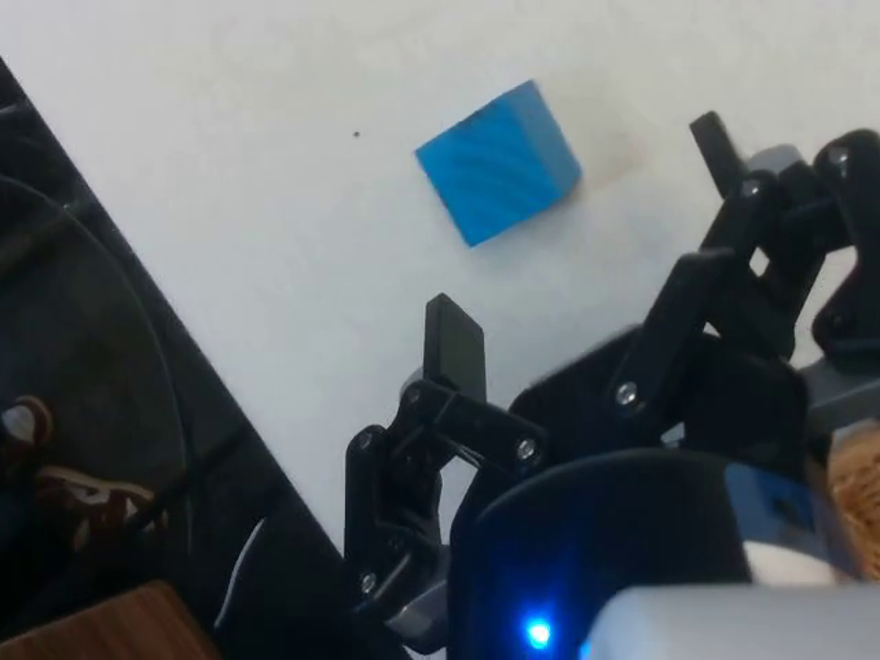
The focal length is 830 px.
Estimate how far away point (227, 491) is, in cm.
138.7
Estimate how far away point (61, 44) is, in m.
0.460
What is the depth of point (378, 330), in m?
0.463
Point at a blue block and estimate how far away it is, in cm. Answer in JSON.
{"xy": [502, 165], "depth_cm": 35.2}
